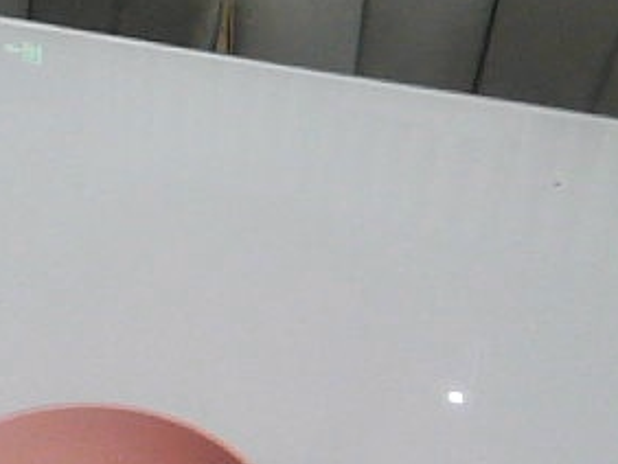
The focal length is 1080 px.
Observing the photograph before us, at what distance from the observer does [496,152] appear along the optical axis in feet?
2.576

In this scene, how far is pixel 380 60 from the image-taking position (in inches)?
44.37

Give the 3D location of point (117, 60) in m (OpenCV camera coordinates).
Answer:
(-0.154, -0.139, 0.861)

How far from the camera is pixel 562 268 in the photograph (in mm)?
655

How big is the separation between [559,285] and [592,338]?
50 mm

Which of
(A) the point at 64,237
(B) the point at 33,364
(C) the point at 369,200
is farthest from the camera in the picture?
(C) the point at 369,200

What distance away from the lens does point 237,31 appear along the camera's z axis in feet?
3.507

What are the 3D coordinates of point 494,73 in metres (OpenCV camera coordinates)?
(0.181, -0.158, 1.128)

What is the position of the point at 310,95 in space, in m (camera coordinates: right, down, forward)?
(0.000, -0.105, 0.841)

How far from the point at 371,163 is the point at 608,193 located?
0.152 meters

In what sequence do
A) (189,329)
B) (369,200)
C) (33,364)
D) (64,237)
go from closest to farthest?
(33,364)
(189,329)
(64,237)
(369,200)

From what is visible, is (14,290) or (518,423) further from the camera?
(14,290)

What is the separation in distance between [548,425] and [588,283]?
0.465ft

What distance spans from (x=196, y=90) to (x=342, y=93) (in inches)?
4.50

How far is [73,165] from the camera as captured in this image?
2.279 feet

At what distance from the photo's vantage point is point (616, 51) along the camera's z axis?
3.476 ft

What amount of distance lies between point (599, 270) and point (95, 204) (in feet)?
0.978

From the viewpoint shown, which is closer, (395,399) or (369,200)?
(395,399)

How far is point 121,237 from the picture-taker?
0.623 m

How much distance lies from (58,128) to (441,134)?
0.901ft

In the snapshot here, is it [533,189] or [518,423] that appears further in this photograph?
[533,189]

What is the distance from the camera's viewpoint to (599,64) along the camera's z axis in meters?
1.071

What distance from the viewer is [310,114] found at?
80.8 cm
